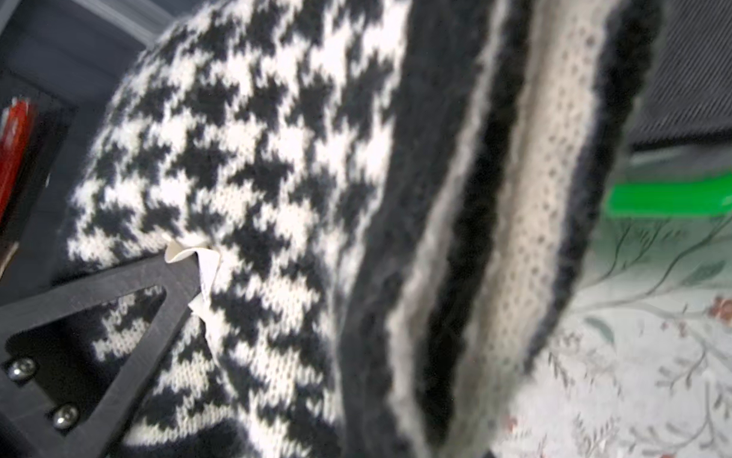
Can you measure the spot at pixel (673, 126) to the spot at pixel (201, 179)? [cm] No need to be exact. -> Roughly 21 cm in a straight line.
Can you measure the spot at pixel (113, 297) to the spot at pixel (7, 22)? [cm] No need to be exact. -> Roughly 63 cm in a straight line.
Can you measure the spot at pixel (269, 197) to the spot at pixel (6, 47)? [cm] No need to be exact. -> Roughly 68 cm in a straight line.
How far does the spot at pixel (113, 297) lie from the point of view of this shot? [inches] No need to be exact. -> 6 in, roughly.
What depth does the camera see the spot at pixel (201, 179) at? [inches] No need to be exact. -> It's about 6 in away.
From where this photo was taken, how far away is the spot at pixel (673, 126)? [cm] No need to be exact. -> 18 cm from the camera.
